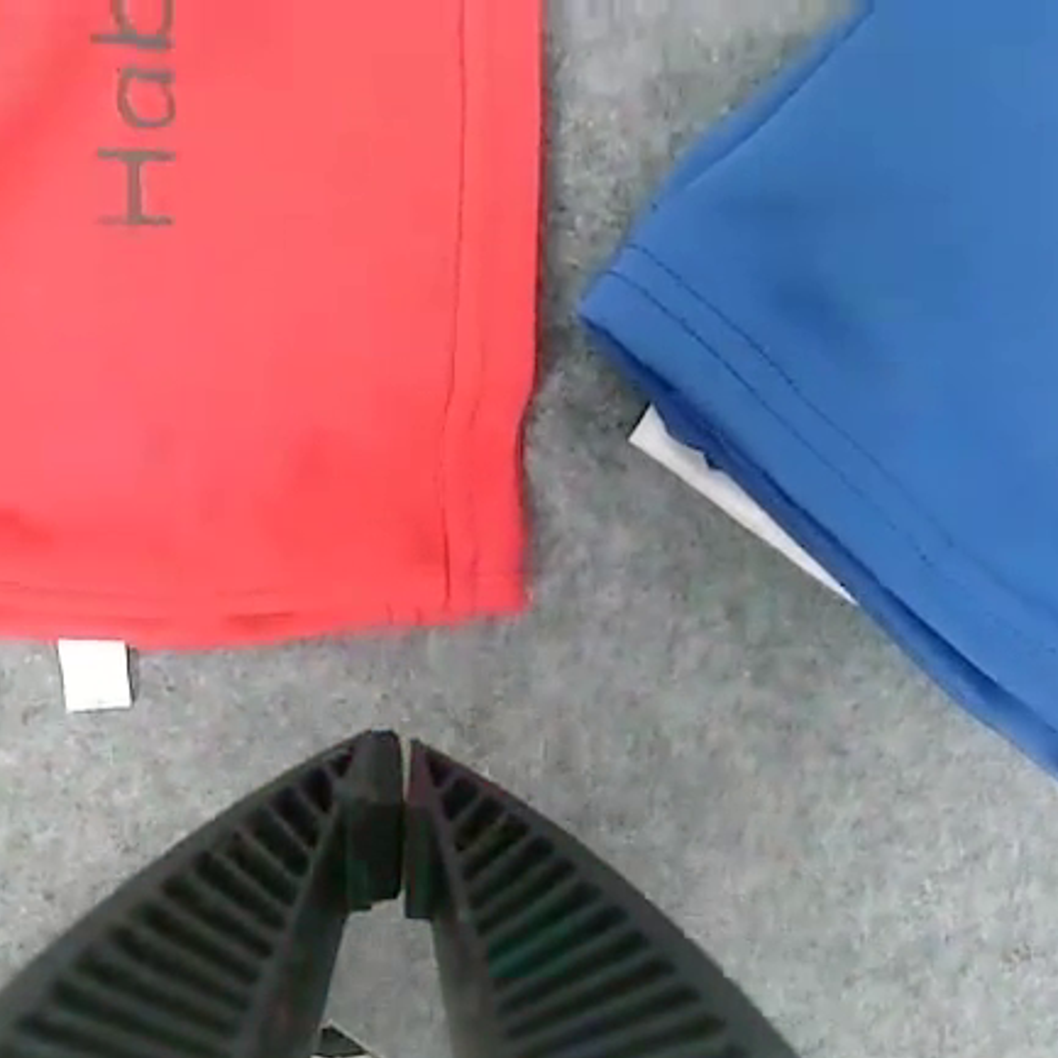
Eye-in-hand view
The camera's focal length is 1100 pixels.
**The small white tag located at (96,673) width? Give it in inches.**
0.6 inches

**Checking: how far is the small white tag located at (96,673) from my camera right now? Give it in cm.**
24.4 centimeters

